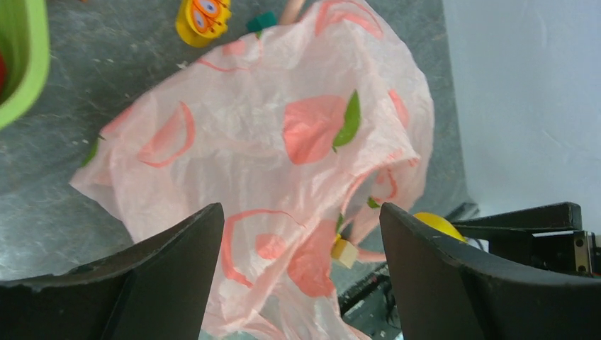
### Could you work out the distance between the tan cube at (345, 251) and the small yellow toy at (204, 18)? In meters, please.
0.332m

### Work out how much farther the tan cube at (345, 251) lies from the camera than the spot at (145, 297) does. In meters, please.
0.352m

### How far off is the spot at (17, 124) from whoever took this picture? In meters, please.
0.239m

### What's the depth to the small yellow toy at (204, 18)? In meters, please.
0.301m

### Distance from the spot at (49, 242) to the spot at (106, 167)? In meters, please.
0.108m

### From the spot at (575, 61), how far is the spot at (17, 124)? In meters, please.
0.812m

### How far away does the spot at (106, 167) sit from the point where this was shot? In meters, please.
0.207m

### How far away does the spot at (575, 61) sit from the point where this was shot? In meters, please.
0.562m

